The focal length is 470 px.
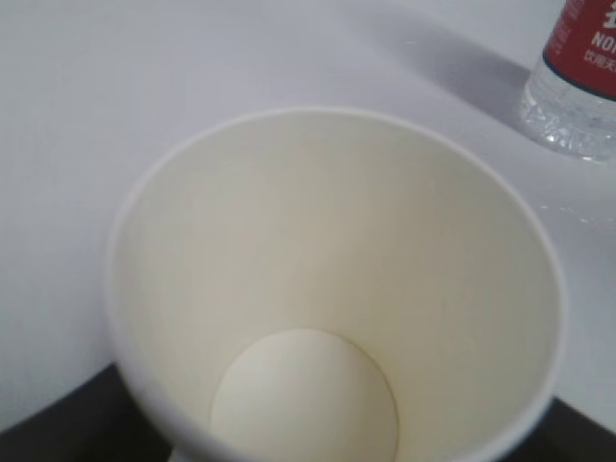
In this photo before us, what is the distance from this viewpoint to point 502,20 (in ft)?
1.152

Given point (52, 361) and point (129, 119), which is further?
point (129, 119)

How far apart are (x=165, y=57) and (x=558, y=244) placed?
0.229 m

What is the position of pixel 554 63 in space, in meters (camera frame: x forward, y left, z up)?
(0.233, -0.120, 0.074)

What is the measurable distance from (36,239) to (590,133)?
0.253 meters

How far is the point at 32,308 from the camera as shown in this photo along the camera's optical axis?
0.160 metres

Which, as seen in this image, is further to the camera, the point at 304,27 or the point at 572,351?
the point at 304,27

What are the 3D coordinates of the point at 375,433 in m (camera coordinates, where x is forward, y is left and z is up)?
(0.139, -0.020, -0.063)

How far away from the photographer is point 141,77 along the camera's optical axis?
26.1cm

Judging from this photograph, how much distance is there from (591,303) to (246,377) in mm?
131

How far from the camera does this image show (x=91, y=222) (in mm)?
188

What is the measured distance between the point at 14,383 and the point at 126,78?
6.72 inches

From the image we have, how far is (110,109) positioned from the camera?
0.784ft

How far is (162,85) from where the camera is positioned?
10.13 inches

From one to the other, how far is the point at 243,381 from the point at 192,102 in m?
0.157

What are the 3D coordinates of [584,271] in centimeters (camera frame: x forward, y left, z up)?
(19.0, -11.0, -2.3)

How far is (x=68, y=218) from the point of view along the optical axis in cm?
18.8

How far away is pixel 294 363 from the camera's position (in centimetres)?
15.0

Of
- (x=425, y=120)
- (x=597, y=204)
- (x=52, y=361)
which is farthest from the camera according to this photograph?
(x=425, y=120)

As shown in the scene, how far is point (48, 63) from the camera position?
0.866 feet

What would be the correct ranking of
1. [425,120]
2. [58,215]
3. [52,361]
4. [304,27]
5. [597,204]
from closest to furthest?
[52,361] → [58,215] → [597,204] → [425,120] → [304,27]

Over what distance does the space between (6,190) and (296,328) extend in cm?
13.5
